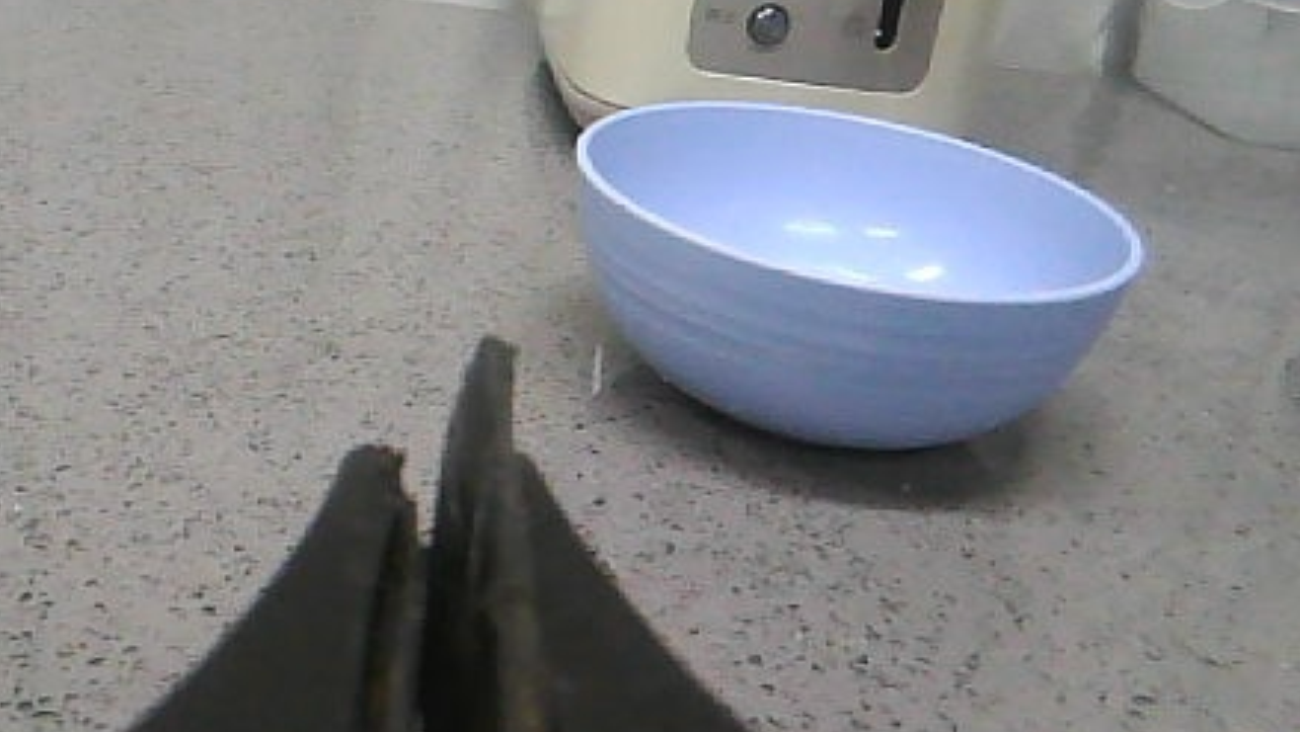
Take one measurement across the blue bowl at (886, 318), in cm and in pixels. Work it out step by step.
True span ≈ 11.3 cm
Opposite edges: (585, 229), (1099, 332)
Apparent span = √((1099 - 585)² + (332 - 229)²) = 524 px
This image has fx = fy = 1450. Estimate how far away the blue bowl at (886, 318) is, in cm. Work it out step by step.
Distance = focal length × true span / apparent span = 1450 × 11.3 / 524 = 31.3 cm
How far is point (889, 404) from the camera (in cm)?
31.0
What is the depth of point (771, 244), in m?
0.411
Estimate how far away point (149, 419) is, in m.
0.324
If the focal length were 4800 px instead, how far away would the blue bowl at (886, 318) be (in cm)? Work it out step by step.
Distance = focal length × true span / apparent span = 4800 × 11.3 / 524 = 103.5 cm
